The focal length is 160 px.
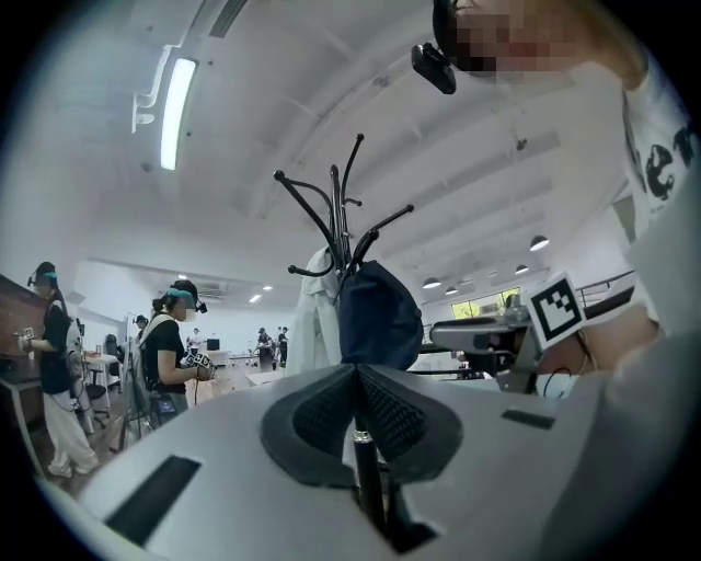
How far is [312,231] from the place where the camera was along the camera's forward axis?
365.8 centimetres

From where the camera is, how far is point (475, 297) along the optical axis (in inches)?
216.41

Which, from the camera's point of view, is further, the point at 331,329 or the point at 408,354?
the point at 331,329

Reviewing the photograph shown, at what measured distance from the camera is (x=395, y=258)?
17.076 feet

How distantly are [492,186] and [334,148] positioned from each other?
3.30 meters

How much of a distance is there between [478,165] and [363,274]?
141.91 inches

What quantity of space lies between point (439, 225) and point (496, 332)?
15.367ft

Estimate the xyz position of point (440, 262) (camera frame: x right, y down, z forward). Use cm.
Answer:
(317.4, -62.2, 547.4)

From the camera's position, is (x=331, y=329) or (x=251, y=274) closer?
(x=331, y=329)

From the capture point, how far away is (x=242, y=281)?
2511mm

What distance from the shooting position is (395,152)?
82.66 inches

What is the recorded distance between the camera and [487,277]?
17.501 feet

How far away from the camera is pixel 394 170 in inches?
94.75

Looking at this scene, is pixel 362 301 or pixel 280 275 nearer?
pixel 362 301

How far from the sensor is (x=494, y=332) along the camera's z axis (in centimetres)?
15.8

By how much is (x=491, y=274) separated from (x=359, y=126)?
6574 mm

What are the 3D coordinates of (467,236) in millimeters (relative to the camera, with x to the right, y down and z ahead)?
(3406, -1295, 4234)

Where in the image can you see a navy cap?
(378, 312)
